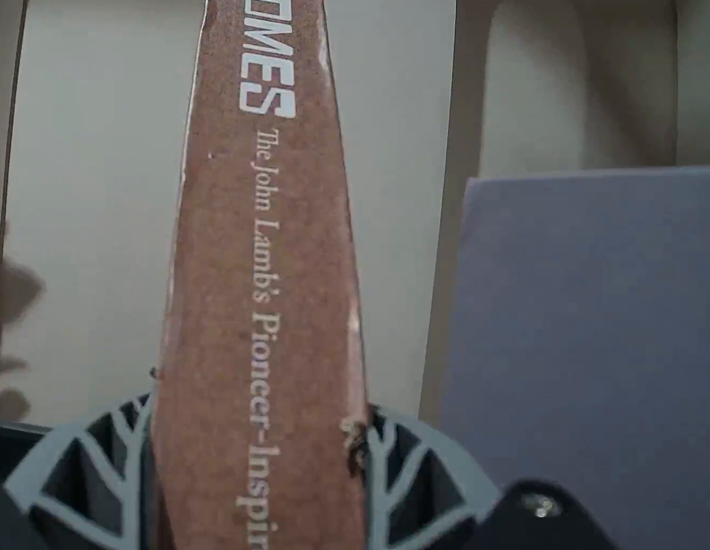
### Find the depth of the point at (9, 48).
52.7 inches

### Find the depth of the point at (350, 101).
53.0 inches

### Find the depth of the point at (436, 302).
62.9 inches

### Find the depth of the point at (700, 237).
4.5 inches

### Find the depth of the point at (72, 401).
59.3 inches

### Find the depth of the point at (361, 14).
52.5 inches

